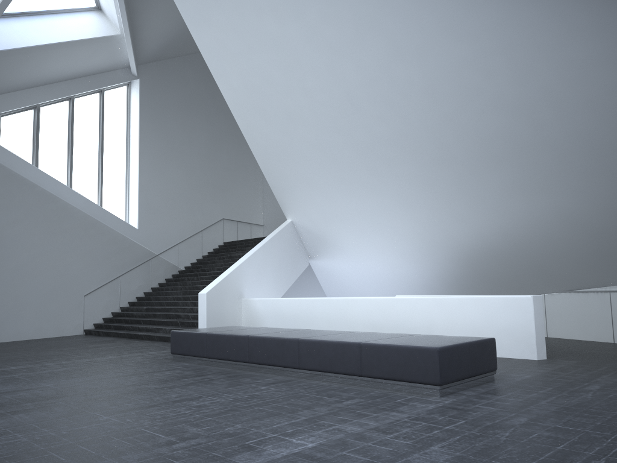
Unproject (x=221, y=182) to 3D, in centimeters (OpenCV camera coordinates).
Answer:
(-404, -225, 2481)

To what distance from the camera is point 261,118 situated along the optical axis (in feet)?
48.0

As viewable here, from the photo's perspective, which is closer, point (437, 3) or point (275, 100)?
point (437, 3)

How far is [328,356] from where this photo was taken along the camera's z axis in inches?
289

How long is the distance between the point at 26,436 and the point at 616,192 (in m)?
9.67

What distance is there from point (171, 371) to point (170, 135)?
15093 mm

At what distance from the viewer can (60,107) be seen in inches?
717

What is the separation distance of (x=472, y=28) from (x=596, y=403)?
19.6 feet

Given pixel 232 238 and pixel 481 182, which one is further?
pixel 232 238

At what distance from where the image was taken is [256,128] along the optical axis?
15.2 metres

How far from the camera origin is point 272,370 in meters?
8.14

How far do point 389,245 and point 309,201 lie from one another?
286cm

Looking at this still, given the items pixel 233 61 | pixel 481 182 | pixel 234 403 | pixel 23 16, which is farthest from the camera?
pixel 23 16

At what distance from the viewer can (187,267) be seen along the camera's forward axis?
22021mm

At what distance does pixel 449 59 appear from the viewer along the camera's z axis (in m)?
9.46

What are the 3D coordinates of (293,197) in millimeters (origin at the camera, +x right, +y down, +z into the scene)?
(-493, -1093, 17161)

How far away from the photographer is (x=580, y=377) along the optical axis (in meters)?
7.24

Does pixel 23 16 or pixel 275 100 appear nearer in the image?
pixel 275 100

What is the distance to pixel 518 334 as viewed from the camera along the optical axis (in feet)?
30.5

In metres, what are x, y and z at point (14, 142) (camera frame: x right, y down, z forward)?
(-9.16, -2.77, 16.67)

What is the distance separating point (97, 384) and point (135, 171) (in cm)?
1399

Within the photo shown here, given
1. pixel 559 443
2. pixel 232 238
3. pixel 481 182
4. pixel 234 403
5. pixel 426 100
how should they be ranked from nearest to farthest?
pixel 559 443
pixel 234 403
pixel 426 100
pixel 481 182
pixel 232 238

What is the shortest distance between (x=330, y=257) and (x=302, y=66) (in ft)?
28.1
